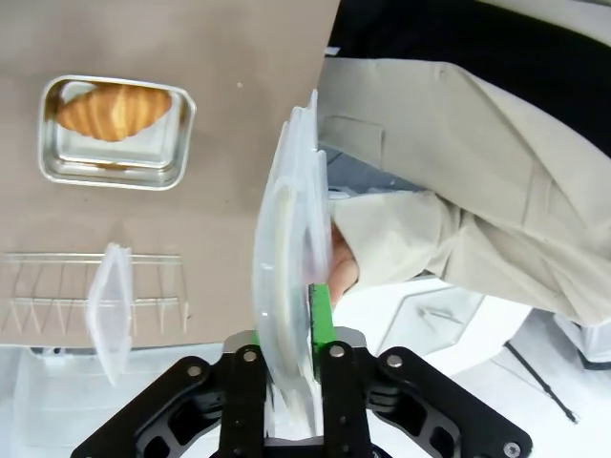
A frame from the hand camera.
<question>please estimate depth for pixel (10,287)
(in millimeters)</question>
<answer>The depth is 411 millimeters.</answer>
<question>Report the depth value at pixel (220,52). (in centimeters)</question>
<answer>Depth: 38.4 centimeters.</answer>
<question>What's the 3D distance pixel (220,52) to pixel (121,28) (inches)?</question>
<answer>The distance is about 5.2 inches.</answer>
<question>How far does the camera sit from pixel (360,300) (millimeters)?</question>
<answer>763 millimeters or so.</answer>
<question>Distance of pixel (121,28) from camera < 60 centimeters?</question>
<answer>yes</answer>
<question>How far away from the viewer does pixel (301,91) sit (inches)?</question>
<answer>The camera is 17.8 inches from pixel (301,91).</answer>
